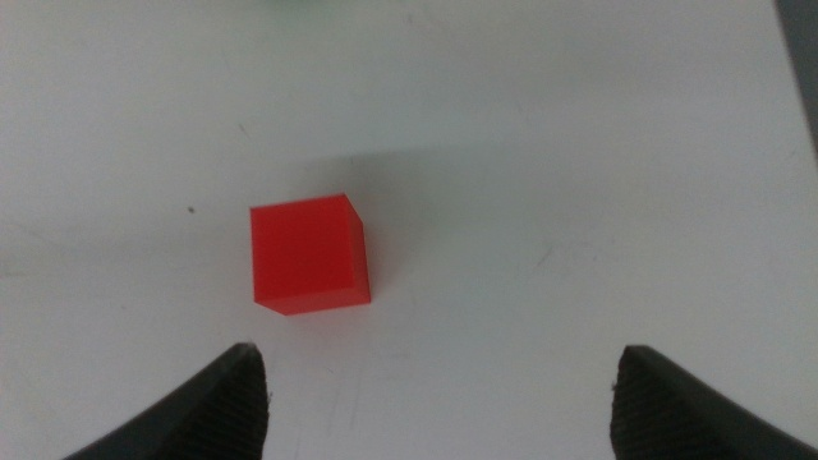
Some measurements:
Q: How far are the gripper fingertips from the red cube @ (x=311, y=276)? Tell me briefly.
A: Right now, the red cube @ (x=311, y=276) is 6.4 inches from the gripper tips.
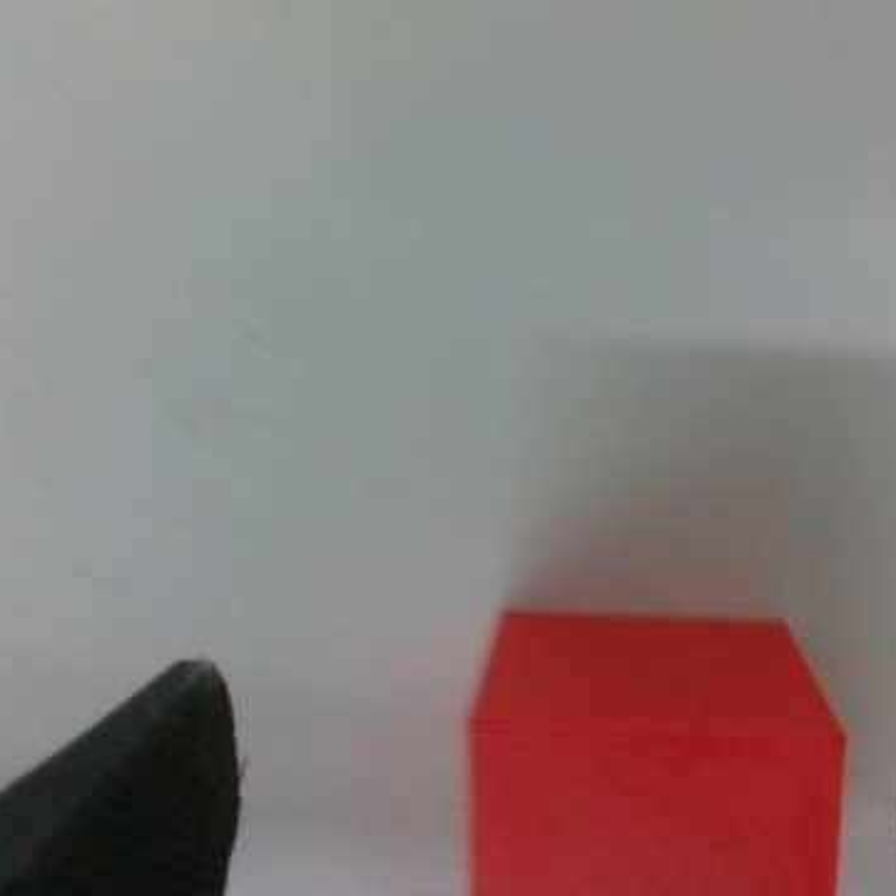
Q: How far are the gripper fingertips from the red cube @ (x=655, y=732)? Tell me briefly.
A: Right now, the red cube @ (x=655, y=732) is 1.3 inches from the gripper tips.
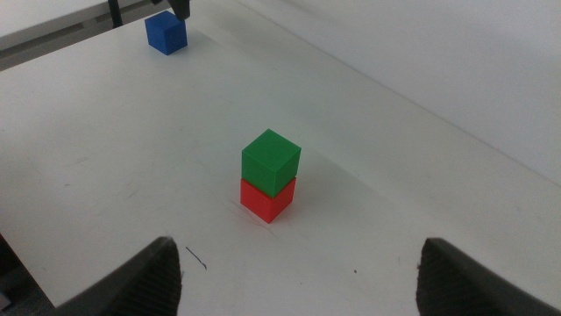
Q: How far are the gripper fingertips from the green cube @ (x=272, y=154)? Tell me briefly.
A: Right now, the green cube @ (x=272, y=154) is 13.2 inches from the gripper tips.
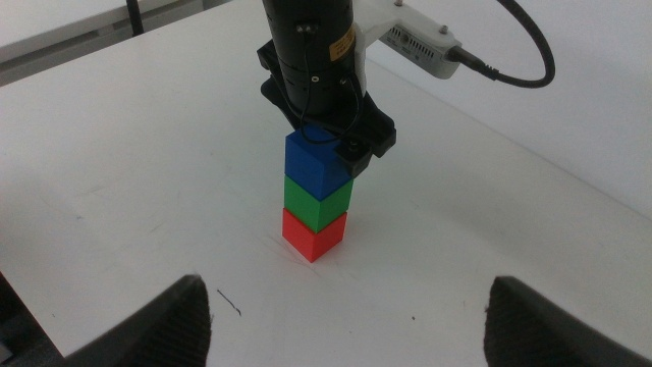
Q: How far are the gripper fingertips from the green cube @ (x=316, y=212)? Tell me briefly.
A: Right now, the green cube @ (x=316, y=212) is 13.1 inches from the gripper tips.
